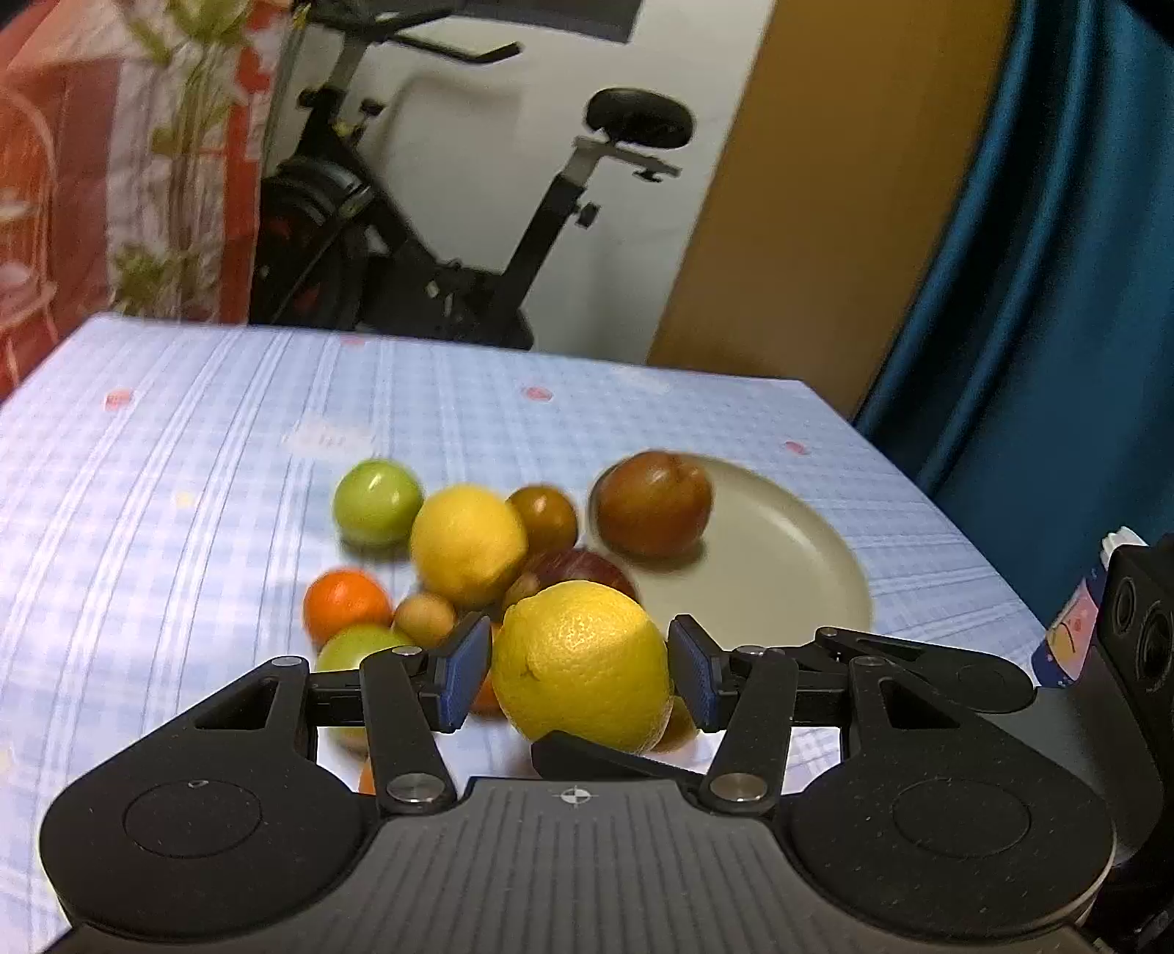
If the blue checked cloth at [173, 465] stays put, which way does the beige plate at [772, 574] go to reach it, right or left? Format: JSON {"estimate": "left"}
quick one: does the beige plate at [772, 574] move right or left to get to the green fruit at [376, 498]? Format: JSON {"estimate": "left"}
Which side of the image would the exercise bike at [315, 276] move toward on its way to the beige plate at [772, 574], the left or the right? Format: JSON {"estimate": "right"}
